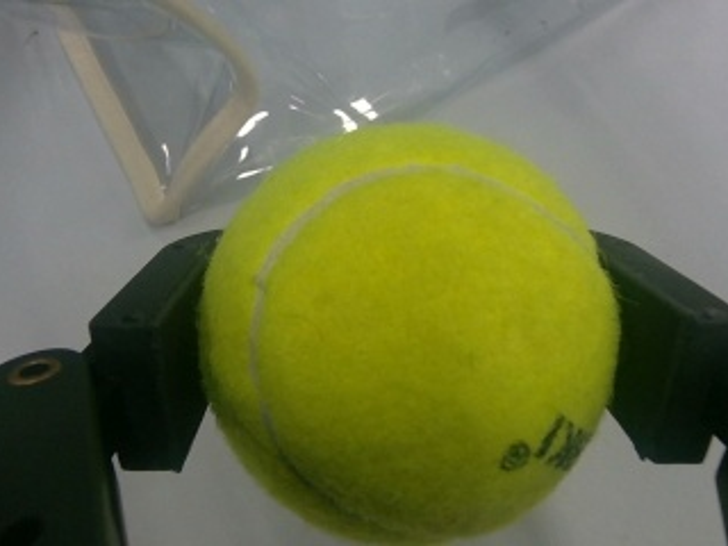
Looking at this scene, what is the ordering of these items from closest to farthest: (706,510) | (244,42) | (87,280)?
(706,510) < (87,280) < (244,42)

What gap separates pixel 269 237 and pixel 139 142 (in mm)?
158

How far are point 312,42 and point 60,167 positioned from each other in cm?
11.3

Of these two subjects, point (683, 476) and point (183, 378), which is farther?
point (683, 476)

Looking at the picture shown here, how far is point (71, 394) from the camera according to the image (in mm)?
65

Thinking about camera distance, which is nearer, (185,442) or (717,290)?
(185,442)

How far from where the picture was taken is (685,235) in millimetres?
166

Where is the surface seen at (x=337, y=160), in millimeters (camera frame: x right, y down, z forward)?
(-3, -13, 58)

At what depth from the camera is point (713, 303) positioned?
74 millimetres

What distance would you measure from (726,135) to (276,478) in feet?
0.643

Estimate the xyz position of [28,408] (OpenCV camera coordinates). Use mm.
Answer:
(-43, 17, 62)

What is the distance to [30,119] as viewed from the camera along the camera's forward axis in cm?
20.2

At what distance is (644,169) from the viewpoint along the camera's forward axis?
0.174 m

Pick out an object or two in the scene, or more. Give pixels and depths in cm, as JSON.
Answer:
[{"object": "tennis ball", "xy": [401, 342], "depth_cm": 5.0}]

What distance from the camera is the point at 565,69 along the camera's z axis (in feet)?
0.624

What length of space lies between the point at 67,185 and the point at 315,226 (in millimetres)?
179

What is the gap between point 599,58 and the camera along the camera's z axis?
191 mm

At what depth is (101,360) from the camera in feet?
0.226
